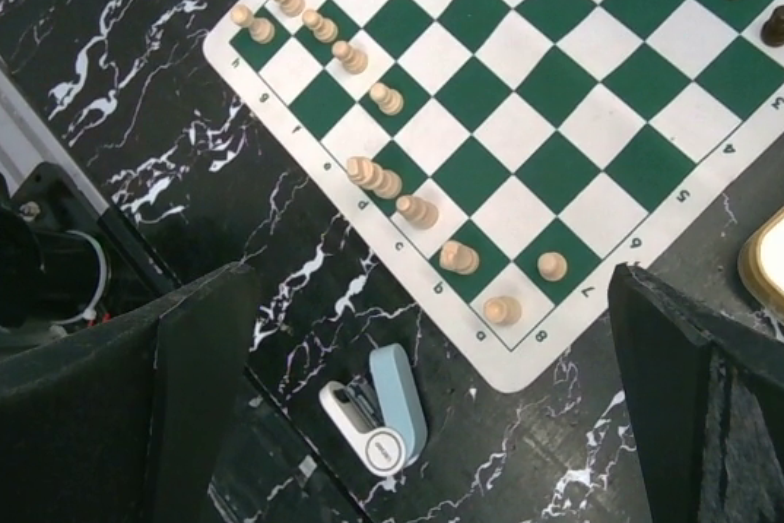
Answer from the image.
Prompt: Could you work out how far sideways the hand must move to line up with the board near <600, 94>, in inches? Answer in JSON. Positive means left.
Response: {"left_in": -4}

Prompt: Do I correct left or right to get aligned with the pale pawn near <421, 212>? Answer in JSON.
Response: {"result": "left"}

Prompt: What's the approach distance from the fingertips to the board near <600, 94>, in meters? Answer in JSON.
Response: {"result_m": 0.20}

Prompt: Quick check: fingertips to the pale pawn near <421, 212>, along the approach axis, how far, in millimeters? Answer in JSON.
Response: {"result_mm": 149}

